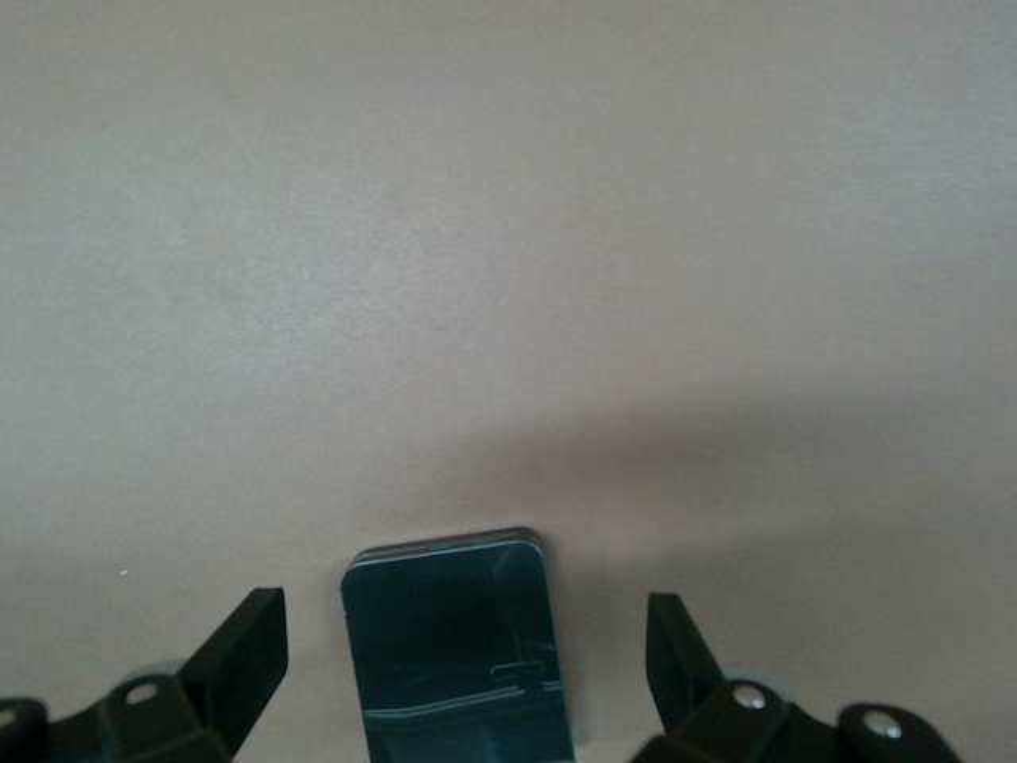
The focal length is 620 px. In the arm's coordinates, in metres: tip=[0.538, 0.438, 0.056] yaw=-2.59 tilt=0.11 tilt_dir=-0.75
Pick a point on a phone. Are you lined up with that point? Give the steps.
Phone: at (458, 644)
Spot straight below the gripper: (484, 557)
Error right in the image ≈ -0.009 m
Error up in the image ≈ -0.031 m
Image right, in the arm's axes = (cos(yaw), sin(yaw)) = (cos(-2.59), sin(-2.59)) = (-0.852, -0.524)
Image up, in the arm's axes = (-sin(yaw), cos(yaw)) = (0.524, -0.852)
Move = error right × image right + error up × image up = -0.009 × (-0.852, -0.524) + (-0.031) × (0.524, -0.852) = (-0.009, 0.031) m
Target = tip + move = (0.538, 0.438) + (-0.009, 0.031) = (0.529, 0.469) m
Length of the move = √((-0.009)² + 0.031²) = 0.032 m
Lined up (within 0.02 m)? 0.032 ≥ 0.02, so no
